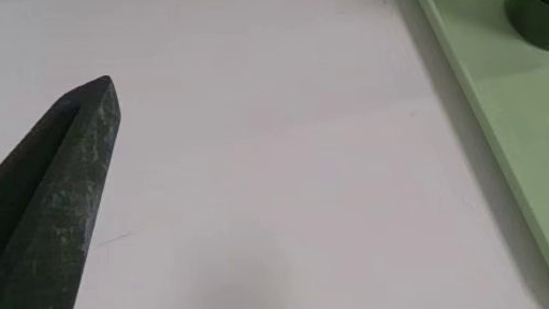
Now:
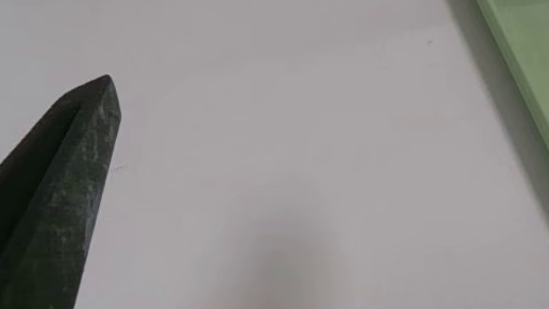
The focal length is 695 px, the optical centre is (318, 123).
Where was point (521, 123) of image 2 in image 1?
[498, 188]
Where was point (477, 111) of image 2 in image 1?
[457, 178]
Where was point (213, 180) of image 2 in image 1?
[210, 246]
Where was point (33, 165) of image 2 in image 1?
on the gripper
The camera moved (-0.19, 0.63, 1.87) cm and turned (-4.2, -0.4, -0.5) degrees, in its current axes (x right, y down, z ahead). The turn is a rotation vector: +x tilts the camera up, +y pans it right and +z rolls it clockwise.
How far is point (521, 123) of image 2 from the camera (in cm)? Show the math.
Match in image 1: (498, 188)
Lens distortion: small
Without the rotation = (498, 188) rotated by (4.2, 0.4, 0.5) degrees = (502, 139)
Shift in x = 502 - 521 = -19 px
Pixels from centre = 502 - 318 = 184 px
Depth = (focal length × move right - pixels from centre × move ahead) / shift = (695 × (-0.19) - 184 × 1.87) / (-19) = (-132.05 - 344.08) / (-19) = -476.13 / (-19) = 25.1 cm
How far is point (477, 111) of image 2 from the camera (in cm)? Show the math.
Match in image 1: (457, 178)
Lens distortion: small
Without the rotation = (457, 178) rotated by (4.2, 0.4, 0.5) degrees = (461, 128)
Shift in y = 128 - 111 = 17 px
Pixels from centre = 128 - 123 = 5 px
Depth = (focal length × move down - pixels from centre × move ahead) / shift = (695 × 0.63 - 5 × 1.87) / 17 = (437.85 - 9.35) / 17 = 428.5 / 17 = 25.2 cm
